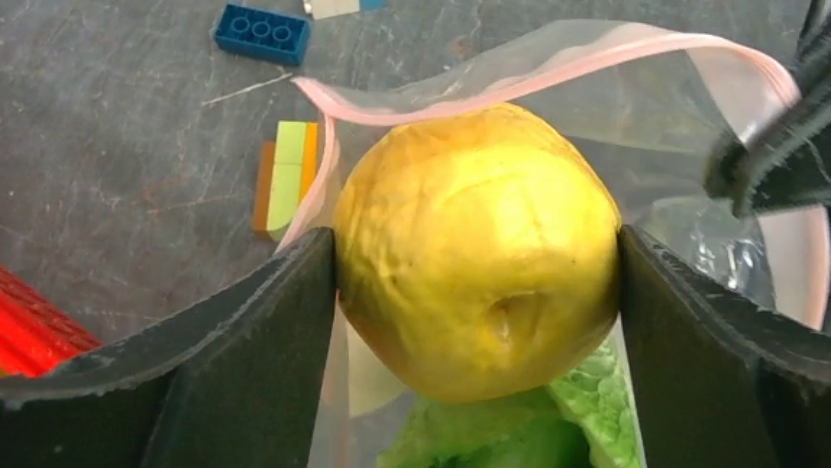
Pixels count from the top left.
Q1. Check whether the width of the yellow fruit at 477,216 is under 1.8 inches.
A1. no

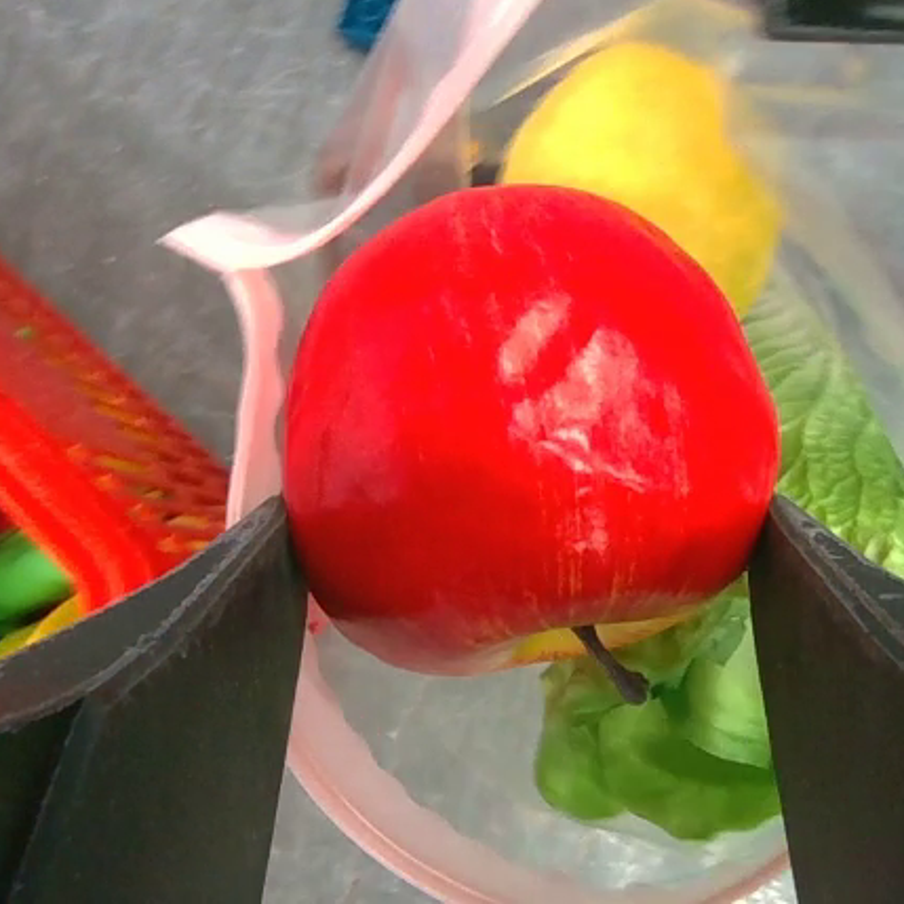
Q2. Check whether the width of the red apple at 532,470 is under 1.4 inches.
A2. no

